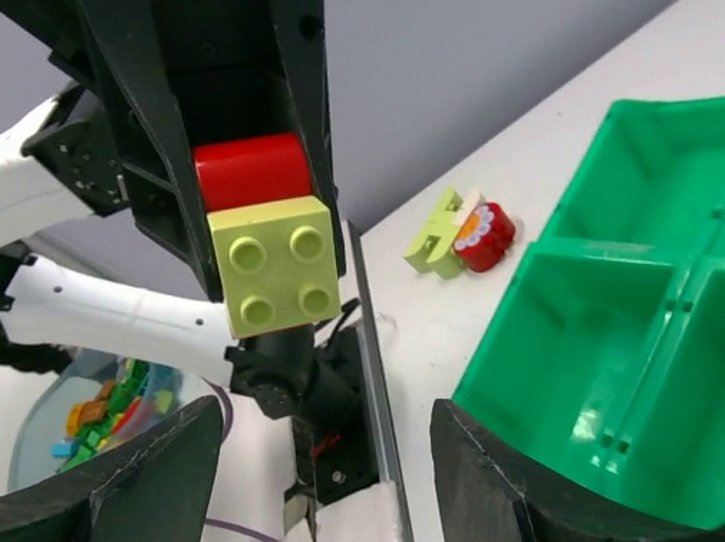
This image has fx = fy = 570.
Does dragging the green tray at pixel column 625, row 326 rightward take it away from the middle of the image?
Yes
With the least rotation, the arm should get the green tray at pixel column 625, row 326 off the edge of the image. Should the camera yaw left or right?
Left
